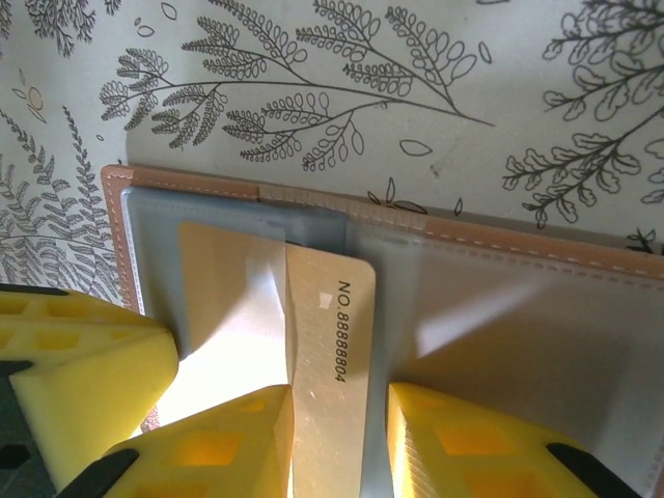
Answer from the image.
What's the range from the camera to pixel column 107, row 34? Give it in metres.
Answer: 0.111 metres
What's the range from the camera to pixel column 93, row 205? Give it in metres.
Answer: 0.139 metres
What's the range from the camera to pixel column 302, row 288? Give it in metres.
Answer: 0.093 metres
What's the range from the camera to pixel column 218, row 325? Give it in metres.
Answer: 0.113 metres
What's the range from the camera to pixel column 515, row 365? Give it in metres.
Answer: 0.080 metres
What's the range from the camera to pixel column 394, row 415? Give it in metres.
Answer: 0.083 metres
